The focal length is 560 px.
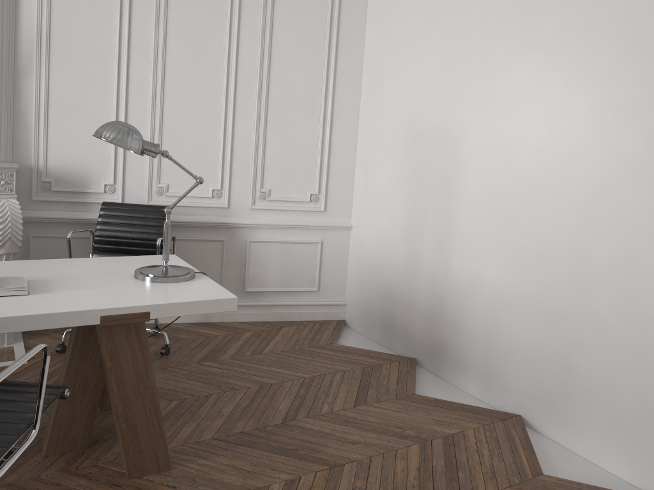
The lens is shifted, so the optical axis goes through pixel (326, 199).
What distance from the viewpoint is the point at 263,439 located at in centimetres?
267

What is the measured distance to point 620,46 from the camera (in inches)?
105

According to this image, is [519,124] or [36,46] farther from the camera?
[36,46]

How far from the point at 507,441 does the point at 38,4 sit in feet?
12.8

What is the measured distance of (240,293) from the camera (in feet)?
14.4

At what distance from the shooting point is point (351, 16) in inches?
173

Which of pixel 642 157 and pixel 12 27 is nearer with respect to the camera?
pixel 642 157

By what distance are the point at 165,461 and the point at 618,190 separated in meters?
2.36

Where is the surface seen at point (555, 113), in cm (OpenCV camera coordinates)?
(120, -45, 296)

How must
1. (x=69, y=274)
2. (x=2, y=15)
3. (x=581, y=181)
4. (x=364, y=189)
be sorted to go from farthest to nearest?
(x=364, y=189)
(x=2, y=15)
(x=581, y=181)
(x=69, y=274)

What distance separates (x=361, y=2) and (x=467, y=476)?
11.1ft

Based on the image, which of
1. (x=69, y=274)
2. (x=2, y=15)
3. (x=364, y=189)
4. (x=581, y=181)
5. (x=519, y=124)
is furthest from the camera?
(x=364, y=189)

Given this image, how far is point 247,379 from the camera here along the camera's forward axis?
3334 millimetres

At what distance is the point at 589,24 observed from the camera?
2799 millimetres

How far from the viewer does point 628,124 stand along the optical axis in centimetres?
262

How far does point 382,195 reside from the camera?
13.8 feet

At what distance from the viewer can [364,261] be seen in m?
4.40

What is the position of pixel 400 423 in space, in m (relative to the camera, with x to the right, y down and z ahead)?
(0.38, 1.16, 2.93)

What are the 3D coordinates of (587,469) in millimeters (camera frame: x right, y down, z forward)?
(1239, 1290, 2688)

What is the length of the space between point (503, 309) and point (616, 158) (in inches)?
41.7

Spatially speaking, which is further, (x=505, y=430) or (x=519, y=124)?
(x=519, y=124)

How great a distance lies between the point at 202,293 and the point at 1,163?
2115 mm

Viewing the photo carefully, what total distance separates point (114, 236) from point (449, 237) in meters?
2.20
